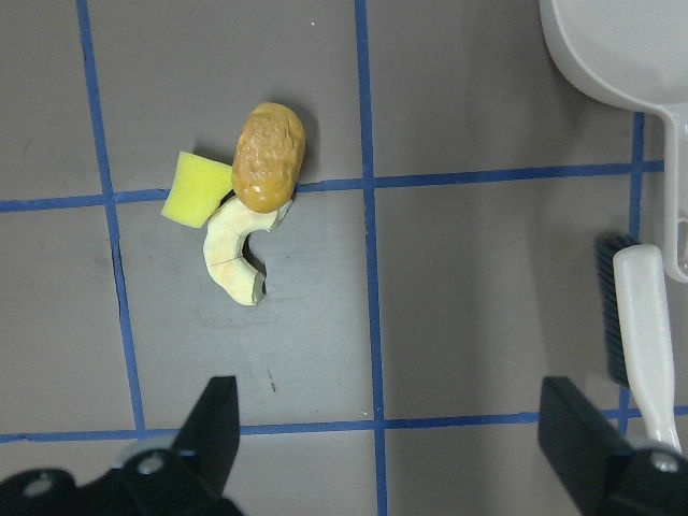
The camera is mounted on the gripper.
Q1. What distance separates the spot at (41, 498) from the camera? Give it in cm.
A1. 8.7

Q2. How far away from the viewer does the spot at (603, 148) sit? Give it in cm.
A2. 44.3

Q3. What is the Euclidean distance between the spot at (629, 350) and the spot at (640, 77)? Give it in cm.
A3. 23.5

